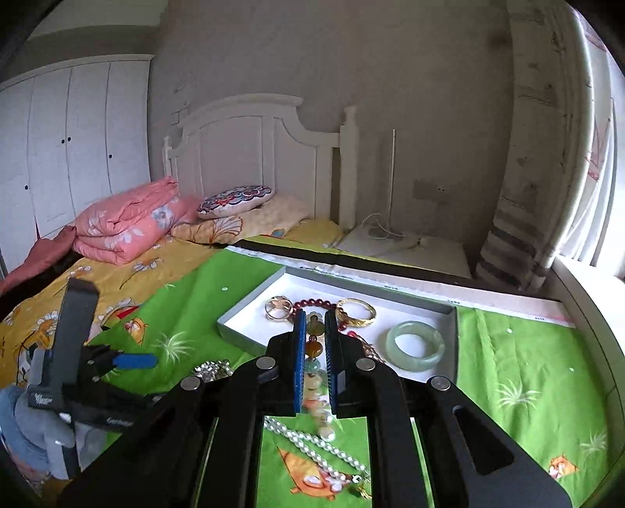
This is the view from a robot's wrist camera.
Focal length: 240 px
Does the spot at (138, 329) lie beyond 60 cm of the camera?
[1] Yes
[2] No
[2] No
Give the 3D distance separating the spot at (478, 291) and the spot at (189, 107).
[1] 195.4 cm
[2] 340.1 cm
[3] 1030.4 cm
[4] 591.9 cm
[1] 195.4 cm
Which would the camera see as farther away: the spot at (133, 199) or the spot at (293, 379)?
[1] the spot at (133, 199)
[2] the spot at (293, 379)
[1] the spot at (133, 199)
Is the spot at (478, 291) located more distant from the camera compared to the spot at (376, 233)?
[1] Yes
[2] No
[2] No
Which of these two is further from the camera: the spot at (189, 107), the spot at (147, 273)?
[1] the spot at (189, 107)
[2] the spot at (147, 273)
[1] the spot at (189, 107)
